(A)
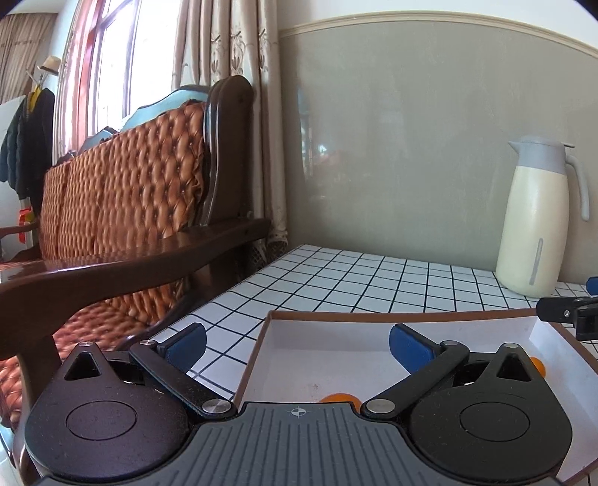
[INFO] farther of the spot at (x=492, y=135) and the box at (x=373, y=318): spot at (x=492, y=135)
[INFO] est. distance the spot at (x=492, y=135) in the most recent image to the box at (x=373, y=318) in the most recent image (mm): 484
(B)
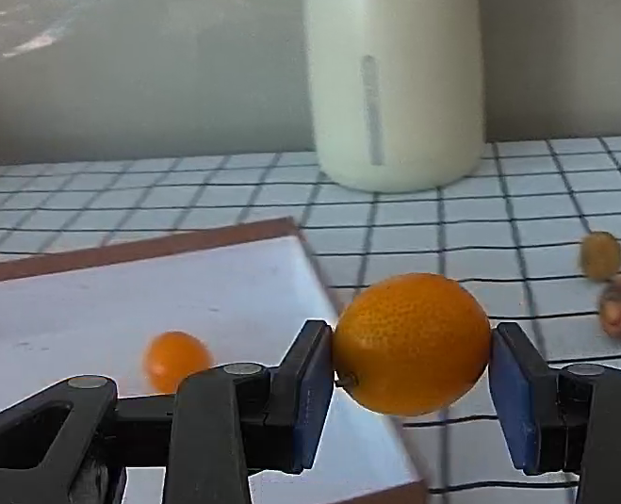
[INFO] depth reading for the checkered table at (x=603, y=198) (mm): 478
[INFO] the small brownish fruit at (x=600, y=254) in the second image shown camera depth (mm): 370
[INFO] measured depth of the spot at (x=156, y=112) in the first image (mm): 652
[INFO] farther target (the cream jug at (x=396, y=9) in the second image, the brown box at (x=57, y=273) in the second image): cream jug
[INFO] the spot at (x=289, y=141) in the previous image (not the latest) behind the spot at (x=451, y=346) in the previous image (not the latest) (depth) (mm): 565
